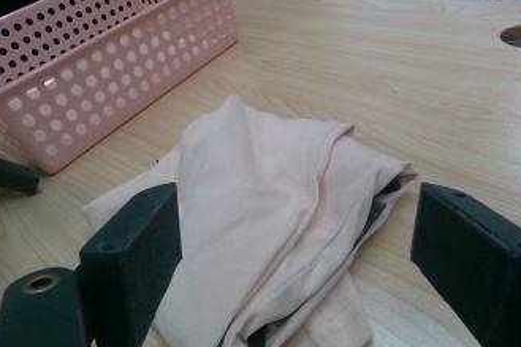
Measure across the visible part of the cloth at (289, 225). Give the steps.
Real size ~ 15.6 cm
Edge pixels: (158, 329), (381, 153)
Size in pixels = sqrt((381 - 158)**2 + (329 - 153)**2) = 284 px
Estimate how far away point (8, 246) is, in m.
0.252
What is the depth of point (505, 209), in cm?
20.1
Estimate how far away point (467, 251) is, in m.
0.076
